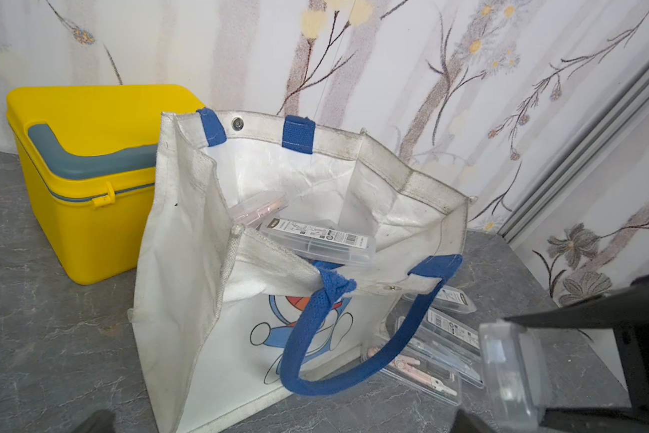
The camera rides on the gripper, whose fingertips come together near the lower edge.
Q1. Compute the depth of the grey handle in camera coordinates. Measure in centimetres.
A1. 29 cm.

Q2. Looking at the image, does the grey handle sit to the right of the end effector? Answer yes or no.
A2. No.

